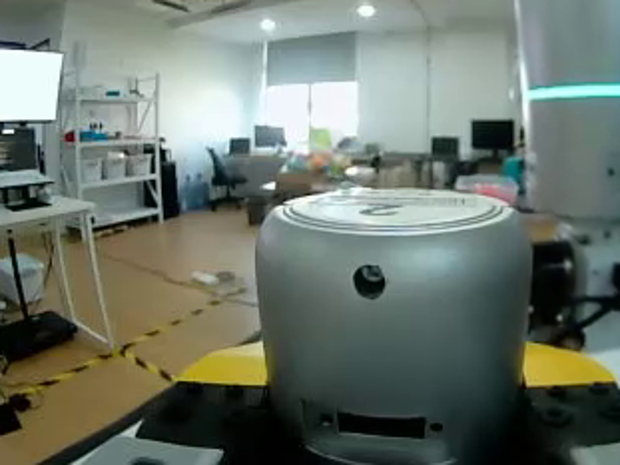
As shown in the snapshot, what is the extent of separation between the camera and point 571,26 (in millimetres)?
178

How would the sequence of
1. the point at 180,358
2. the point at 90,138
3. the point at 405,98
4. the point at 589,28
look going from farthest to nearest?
1. the point at 405,98
2. the point at 90,138
3. the point at 180,358
4. the point at 589,28

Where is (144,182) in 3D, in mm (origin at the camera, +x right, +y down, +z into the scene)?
(-2100, -544, 5017)

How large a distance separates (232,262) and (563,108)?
11.261 ft

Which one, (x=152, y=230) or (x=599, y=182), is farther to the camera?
(x=152, y=230)

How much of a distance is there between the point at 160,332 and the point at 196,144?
380.4cm

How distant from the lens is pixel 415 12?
4373 millimetres

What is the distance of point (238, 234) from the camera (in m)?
4.434

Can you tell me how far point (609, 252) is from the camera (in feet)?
0.677

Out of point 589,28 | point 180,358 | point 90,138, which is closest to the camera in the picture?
point 589,28

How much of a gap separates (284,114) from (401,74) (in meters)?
1.675

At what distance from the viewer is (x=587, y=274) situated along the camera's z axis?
0.684 ft

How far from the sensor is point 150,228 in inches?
181.39

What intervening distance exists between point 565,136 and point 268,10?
4998 millimetres

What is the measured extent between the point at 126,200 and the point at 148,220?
1.211 feet

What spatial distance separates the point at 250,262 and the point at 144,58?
3.083m

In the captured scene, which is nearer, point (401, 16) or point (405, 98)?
point (401, 16)

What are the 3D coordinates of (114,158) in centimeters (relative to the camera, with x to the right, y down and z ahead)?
(-221.3, -71.8, 432.3)

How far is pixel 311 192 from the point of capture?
7.624ft

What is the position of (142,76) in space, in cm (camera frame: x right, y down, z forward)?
(-217.5, -180.8, 474.9)

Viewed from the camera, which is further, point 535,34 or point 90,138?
point 90,138

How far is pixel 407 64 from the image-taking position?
487.3 centimetres

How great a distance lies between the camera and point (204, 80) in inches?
214.53
